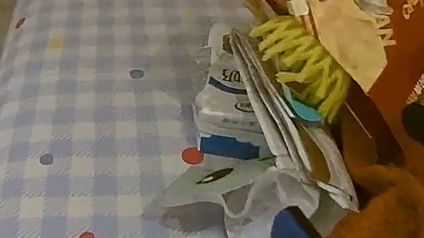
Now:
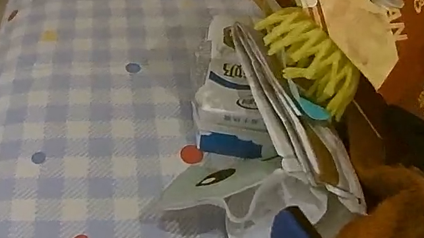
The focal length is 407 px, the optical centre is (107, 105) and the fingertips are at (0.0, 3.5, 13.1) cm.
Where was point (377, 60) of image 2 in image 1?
[367, 64]
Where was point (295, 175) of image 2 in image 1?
[288, 172]
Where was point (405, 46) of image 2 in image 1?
[393, 51]
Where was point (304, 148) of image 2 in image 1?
[296, 147]
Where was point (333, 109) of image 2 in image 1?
[324, 111]
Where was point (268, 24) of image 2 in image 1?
[263, 31]
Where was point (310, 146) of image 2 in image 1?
[302, 145]
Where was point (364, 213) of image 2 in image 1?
[355, 209]
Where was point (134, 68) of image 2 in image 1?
[137, 74]
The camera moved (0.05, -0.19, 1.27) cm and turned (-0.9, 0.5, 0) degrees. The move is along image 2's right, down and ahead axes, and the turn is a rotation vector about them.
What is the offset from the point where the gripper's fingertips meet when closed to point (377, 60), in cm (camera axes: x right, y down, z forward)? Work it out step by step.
Same point in image 1: (367, 64)
Lens distortion: too large to triangulate
Depth by eye ≈ 15.7 cm
Right of the camera ≈ 12.5 cm
Down from the camera ≈ -2.1 cm
From the fingertips = (right, down, depth) − fingertips = (12.5, -2.1, 15.7) − (0.0, 3.5, 13.1) = (12.5, -5.6, 2.6) cm
Would closing now pinch that exact spot? no
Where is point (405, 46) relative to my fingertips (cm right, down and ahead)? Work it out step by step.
Same point in image 1: (393, 51)
Lens distortion: too large to triangulate
Depth by eye ≈ 15.6 cm
Right of the camera ≈ 14.3 cm
Down from the camera ≈ -2.9 cm
From the fingertips = (right, down, depth) − fingertips = (14.3, -2.9, 15.6) − (0.0, 3.5, 13.1) = (14.3, -6.4, 2.5) cm
Would closing now pinch that exact spot? no
